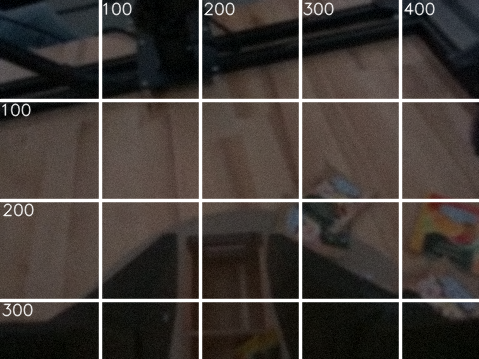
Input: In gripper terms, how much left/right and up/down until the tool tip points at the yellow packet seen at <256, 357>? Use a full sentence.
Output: The sideways and vertical offset from the gripper's axis to the yellow packet seen at <256, 357> is 0.040 m right and 0.168 m down.
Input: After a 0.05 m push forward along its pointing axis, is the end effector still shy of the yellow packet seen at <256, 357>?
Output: yes
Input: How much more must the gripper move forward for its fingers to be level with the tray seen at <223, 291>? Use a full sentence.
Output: Moving straight along its axis, the tool tip reaches the level of the tray seen at <223, 291> after 0.202 m.
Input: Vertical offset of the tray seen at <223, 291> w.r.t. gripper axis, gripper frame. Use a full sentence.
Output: For the arm to point straight at the tray seen at <223, 291>, its up/down shift in the gripper's own frame is 0.167 m down.
